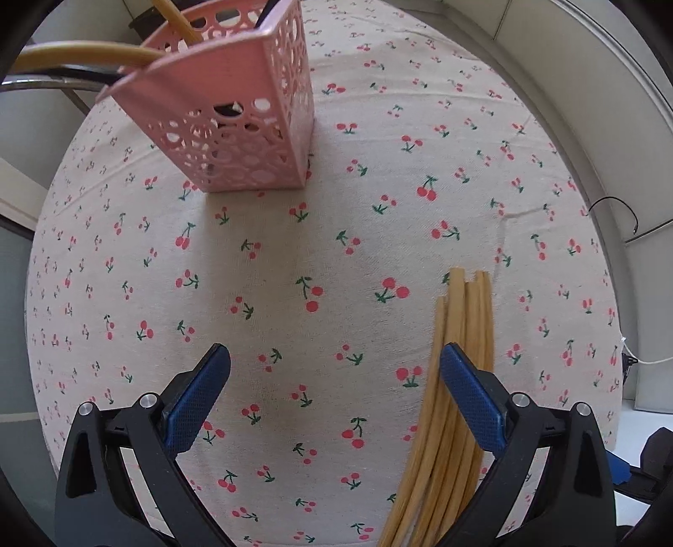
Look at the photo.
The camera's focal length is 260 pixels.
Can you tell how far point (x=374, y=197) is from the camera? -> 142 millimetres
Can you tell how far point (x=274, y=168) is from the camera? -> 124 millimetres
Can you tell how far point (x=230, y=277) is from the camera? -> 135 millimetres
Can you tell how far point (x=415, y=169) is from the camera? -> 145 millimetres
